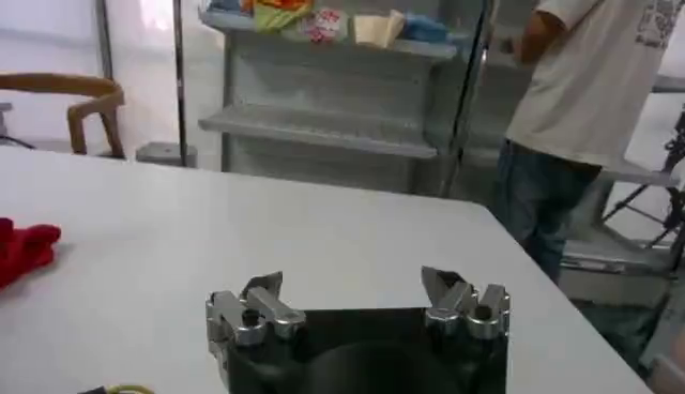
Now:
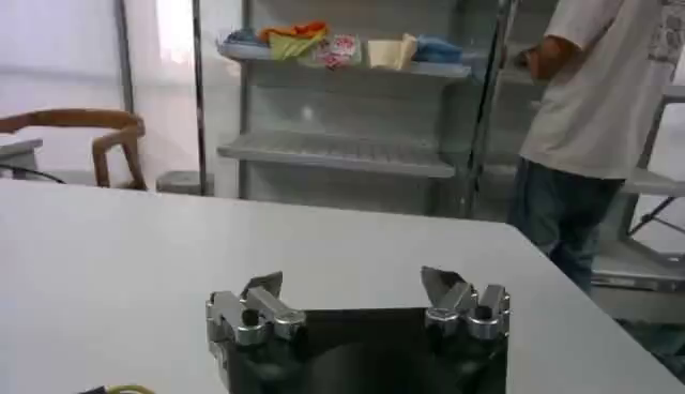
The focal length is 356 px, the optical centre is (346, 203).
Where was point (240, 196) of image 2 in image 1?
[223, 169]
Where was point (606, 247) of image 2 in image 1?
[579, 232]
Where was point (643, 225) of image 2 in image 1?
[616, 212]
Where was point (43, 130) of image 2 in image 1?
[15, 94]
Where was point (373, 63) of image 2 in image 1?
[358, 39]
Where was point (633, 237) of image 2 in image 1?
[605, 223]
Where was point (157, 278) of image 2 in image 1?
[124, 245]
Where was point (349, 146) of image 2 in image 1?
[333, 123]
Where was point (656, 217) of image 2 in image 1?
[629, 205]
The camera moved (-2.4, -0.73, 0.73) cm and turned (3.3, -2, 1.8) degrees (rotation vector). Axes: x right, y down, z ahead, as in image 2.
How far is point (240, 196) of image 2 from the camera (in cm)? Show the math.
In image 1: (223, 169)
Lens distortion: small
Without the rotation = (223, 169) rotated by (-3.3, 2, -1.8) degrees = (236, 193)
Disparity in x = 236 − 240 = -4 px, too small to triangulate
Depth ≈ 171.3 cm
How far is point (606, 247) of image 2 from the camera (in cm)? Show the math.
In image 1: (579, 232)
Lens distortion: small
Without the rotation = (579, 232) rotated by (-3.3, 2, -1.8) degrees = (600, 246)
Disparity in x = 600 − 606 = -6 px, too small to triangulate
Depth ≈ 158.1 cm
